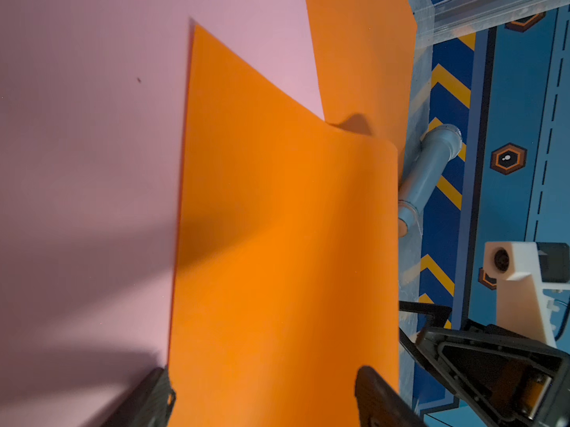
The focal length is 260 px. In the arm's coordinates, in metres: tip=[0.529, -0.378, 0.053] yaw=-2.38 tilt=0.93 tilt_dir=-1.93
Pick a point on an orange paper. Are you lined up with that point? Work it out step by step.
Orange paper: at (286, 293)
Where the gripper would land if it went straight down: (213, 353)
Gap right in the picture ≈ 0.048 m
Gap up in the picture ≈ 0.012 m
Picture right, in the arm's axes = (cos(yaw), sin(yaw)) = (cos(-2.38), sin(-2.38)) = (-0.724, -0.690)
Picture up, in the arm's axes = (-sin(yaw), cos(yaw)) = (0.690, -0.724)
Move = gap right · picture right + gap up · picture up = 0.048 · (-0.724, -0.690) + 0.012 · (0.690, -0.724) = (-0.026, -0.042) m
Target = tip + move = (0.529, -0.378) + (-0.026, -0.042) = (0.503, -0.420) m
Distance to move = √((-0.026)² + (-0.042)²) = 0.049 m
Lined up (within 0.02 m)? 0.049 ≥ 0.02, so no
